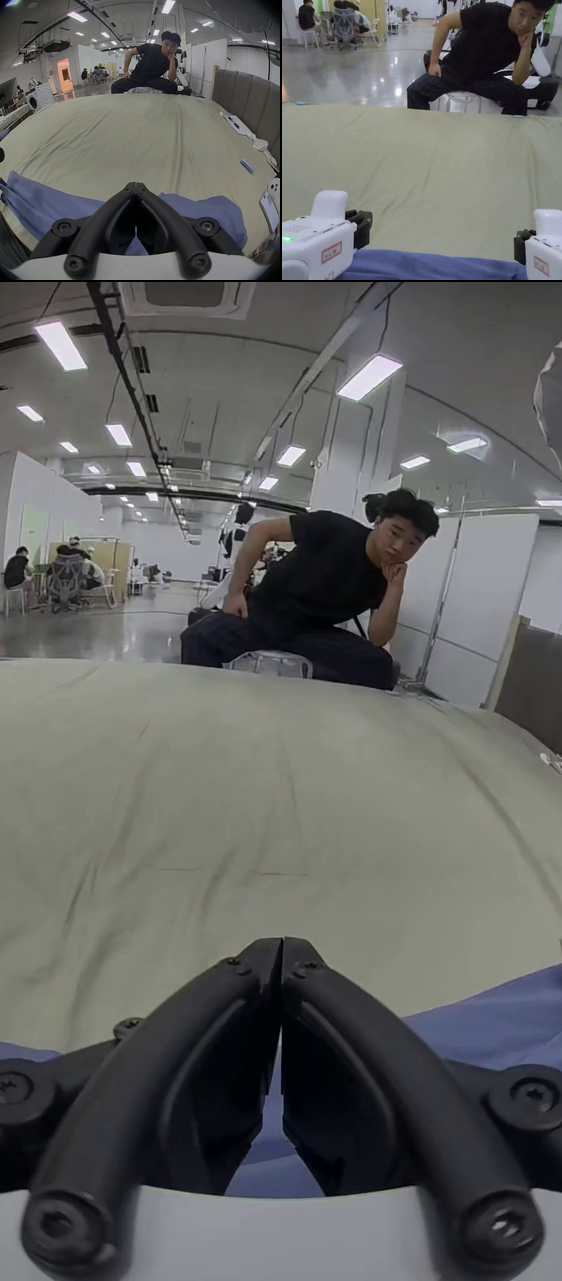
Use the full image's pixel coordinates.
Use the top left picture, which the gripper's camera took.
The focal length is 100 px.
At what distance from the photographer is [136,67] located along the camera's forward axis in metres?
1.172

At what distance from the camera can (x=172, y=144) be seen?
325mm

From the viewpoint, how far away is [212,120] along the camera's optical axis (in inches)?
18.47

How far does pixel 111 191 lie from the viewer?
200mm

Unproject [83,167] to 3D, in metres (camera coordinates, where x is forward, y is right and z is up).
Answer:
(0.247, -0.152, -0.074)

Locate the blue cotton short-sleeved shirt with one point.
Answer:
[39,201]

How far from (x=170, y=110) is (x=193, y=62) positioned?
12.554 feet

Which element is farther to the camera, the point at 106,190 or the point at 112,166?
the point at 112,166

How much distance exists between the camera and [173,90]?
1.121m

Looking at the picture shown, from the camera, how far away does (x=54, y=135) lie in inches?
14.36

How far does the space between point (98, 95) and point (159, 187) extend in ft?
3.288

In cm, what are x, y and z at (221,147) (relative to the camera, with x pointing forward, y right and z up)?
(30.7, 29.8, -2.6)

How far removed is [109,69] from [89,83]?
5.018 feet

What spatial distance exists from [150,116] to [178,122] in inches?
5.36

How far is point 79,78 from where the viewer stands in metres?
5.081

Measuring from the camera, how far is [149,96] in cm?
80.1

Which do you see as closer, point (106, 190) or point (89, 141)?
point (106, 190)

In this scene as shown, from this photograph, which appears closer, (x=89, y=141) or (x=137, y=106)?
(x=89, y=141)
